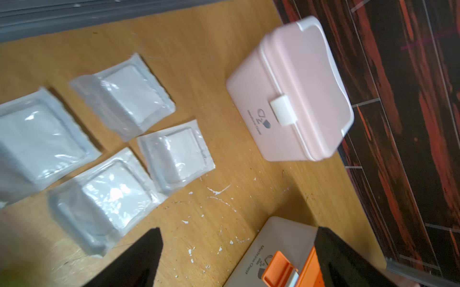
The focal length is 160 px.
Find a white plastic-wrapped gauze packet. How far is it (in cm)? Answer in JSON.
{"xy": [123, 93], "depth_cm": 24.7}
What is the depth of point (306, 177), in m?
0.476
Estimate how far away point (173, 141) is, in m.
0.280
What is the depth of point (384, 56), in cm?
38.4
